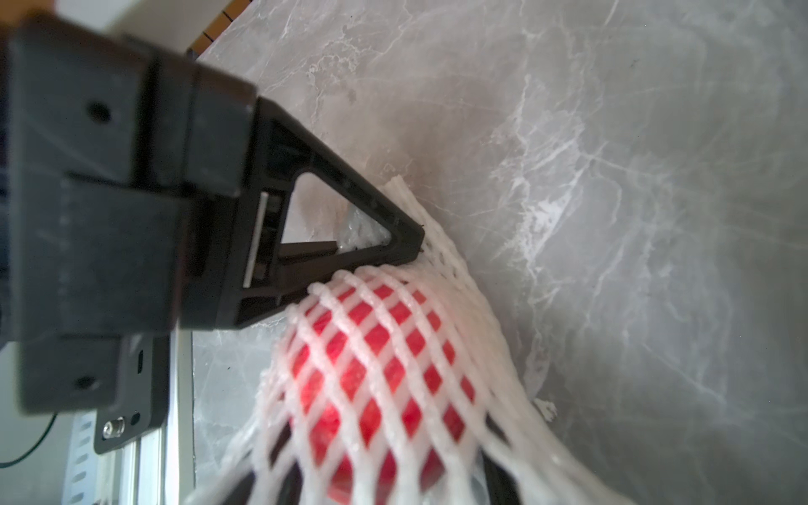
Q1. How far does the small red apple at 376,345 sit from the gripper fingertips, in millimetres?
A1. roughly 28 millimetres

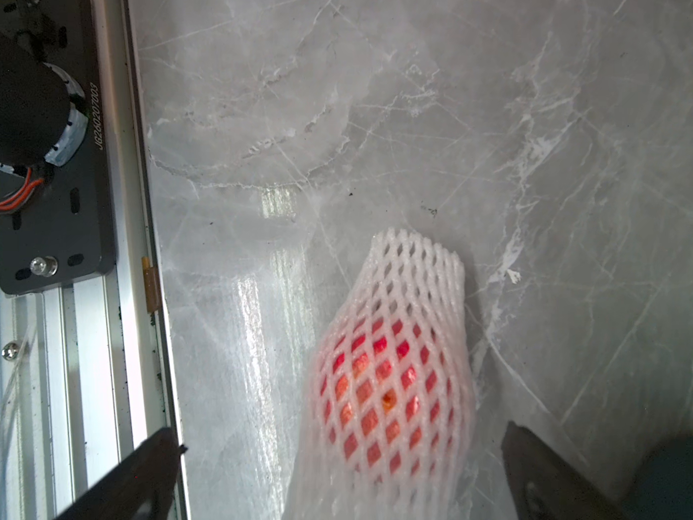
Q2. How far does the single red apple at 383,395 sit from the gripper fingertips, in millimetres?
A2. roughly 45 millimetres

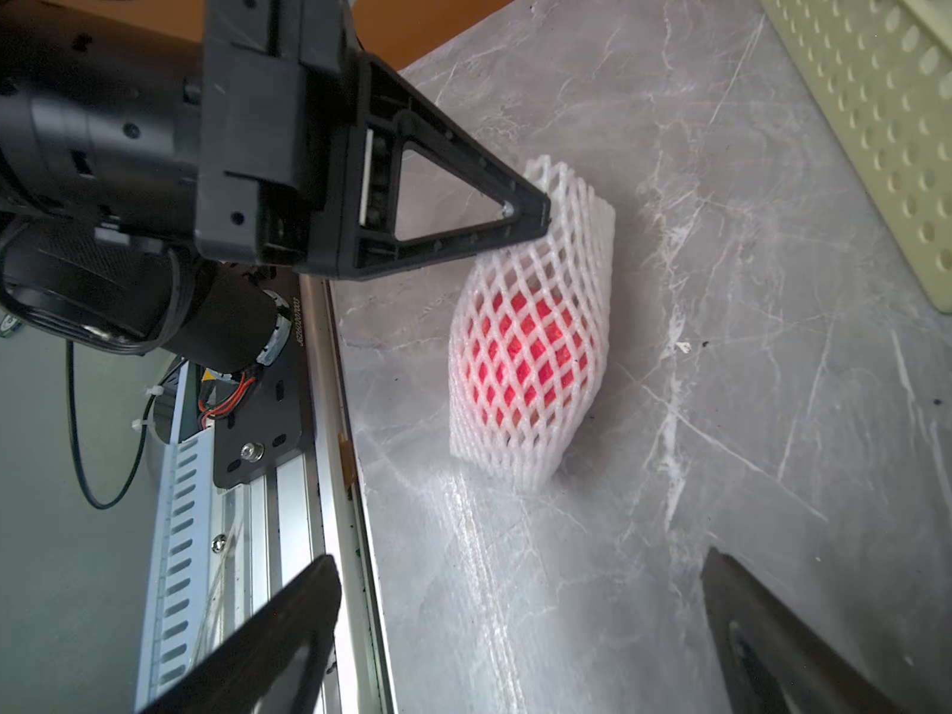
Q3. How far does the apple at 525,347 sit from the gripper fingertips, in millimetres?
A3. roughly 87 millimetres

